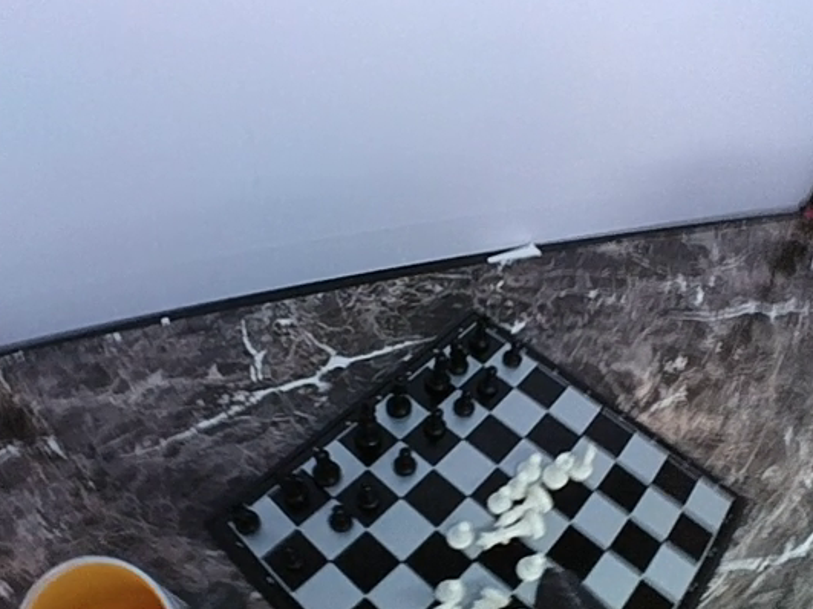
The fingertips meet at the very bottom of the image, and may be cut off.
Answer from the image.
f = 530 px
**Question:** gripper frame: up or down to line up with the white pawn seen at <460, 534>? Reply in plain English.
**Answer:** For pointing at the white pawn seen at <460, 534>, the required vertical shift in gripper coordinates is down.

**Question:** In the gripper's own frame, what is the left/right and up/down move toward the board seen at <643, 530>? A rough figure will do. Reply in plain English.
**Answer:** To line the gripper up with the board seen at <643, 530> in its own frame, it should move 18 cm to the right and 17 cm down.

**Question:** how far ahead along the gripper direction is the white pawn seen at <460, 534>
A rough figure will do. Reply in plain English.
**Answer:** The forward offset of the white pawn seen at <460, 534> from the gripper's fingertips along the tool axis is 17 cm.

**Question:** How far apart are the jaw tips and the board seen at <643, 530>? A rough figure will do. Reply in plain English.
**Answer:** The gap between the jaw tips and the board is about 29 cm.

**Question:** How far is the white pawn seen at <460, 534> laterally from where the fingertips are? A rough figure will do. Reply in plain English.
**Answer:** The left/right displacement of the white pawn seen at <460, 534> relative to the tool tip is 5 cm to the right.

